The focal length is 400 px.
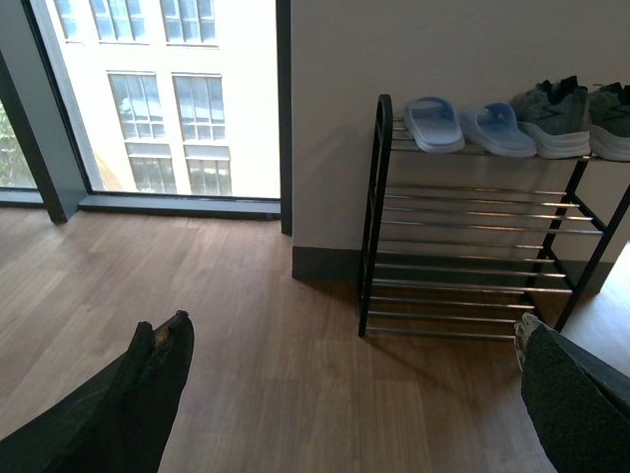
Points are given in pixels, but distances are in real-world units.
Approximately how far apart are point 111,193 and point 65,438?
5.589ft

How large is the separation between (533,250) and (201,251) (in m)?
0.969

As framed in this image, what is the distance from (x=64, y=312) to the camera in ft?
3.425

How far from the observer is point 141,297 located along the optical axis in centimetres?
108.9

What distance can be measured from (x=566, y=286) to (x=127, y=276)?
123.1 centimetres

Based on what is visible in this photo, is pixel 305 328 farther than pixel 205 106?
No

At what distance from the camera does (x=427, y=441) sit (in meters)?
0.751

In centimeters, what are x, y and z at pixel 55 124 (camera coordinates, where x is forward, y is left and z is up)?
(139.1, 91.1, 39.2)

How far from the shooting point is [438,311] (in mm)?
1026

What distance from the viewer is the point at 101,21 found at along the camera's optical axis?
4.191ft

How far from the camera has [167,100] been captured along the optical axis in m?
1.397

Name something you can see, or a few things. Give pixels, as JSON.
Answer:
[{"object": "rack", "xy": [475, 246]}]

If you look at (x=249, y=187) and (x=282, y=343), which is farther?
(x=249, y=187)

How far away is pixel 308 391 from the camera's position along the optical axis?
0.837 metres

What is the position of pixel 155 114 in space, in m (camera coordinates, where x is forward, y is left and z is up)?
(1.428, 0.573, 0.437)

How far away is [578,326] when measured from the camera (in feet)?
3.217

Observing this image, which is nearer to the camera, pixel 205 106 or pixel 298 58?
pixel 298 58

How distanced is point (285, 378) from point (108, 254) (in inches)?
29.80
